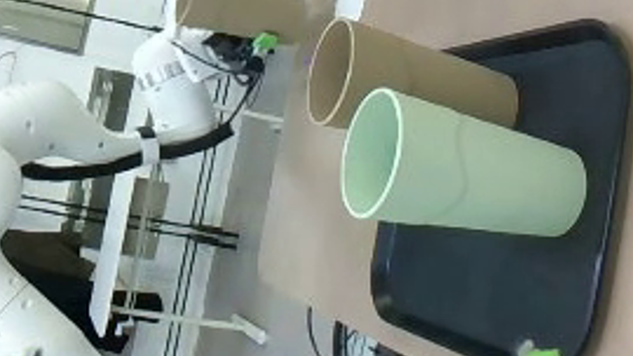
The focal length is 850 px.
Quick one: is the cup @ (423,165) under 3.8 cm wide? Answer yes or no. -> no
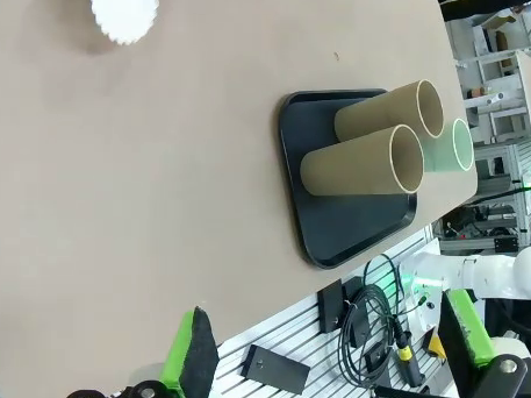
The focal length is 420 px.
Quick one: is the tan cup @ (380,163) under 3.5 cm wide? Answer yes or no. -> no
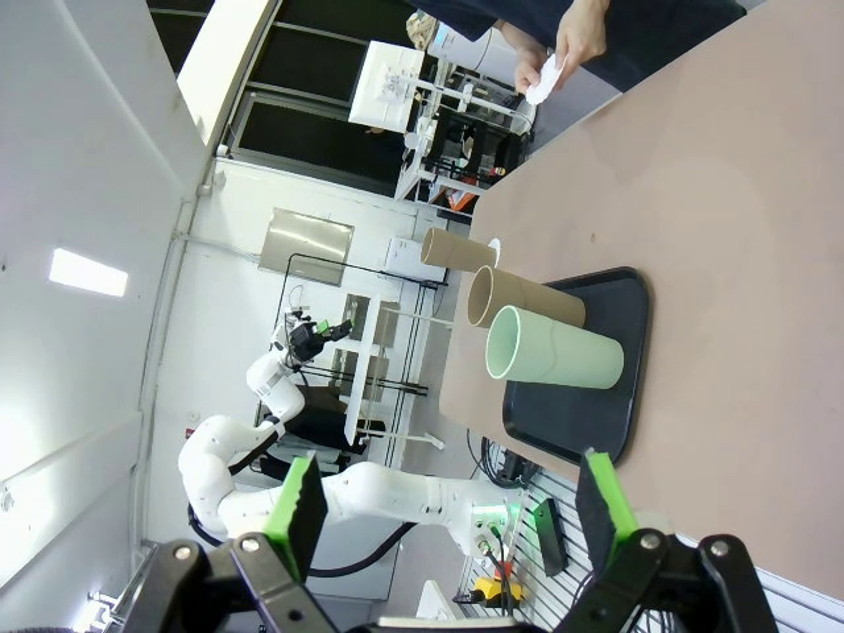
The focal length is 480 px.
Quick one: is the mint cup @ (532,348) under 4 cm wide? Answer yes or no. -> no
